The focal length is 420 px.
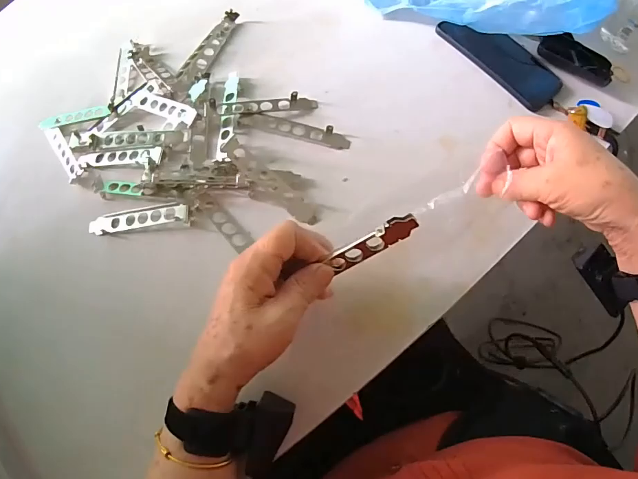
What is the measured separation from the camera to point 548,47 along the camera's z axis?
0.445 metres

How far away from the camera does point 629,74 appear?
0.455m

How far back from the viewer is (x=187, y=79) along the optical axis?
0.449m

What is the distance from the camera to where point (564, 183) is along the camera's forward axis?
0.848 ft

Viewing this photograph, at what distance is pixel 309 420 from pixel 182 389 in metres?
0.117

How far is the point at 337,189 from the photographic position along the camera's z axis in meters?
0.408

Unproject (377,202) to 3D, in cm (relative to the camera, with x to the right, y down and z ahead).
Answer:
(5.6, -3.5, 40.3)

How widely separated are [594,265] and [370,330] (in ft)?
0.679

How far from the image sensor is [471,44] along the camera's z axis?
46.5 centimetres

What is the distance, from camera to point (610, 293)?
299 mm

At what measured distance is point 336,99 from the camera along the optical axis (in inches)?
17.42

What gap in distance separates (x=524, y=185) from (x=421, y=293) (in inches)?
5.44

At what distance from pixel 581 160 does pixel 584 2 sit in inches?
11.45

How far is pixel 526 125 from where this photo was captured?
298 mm

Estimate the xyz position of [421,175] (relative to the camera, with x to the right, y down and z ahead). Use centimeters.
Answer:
(10.1, -6.4, 40.8)

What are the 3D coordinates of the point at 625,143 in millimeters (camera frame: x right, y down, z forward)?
(1181, -400, 1303)
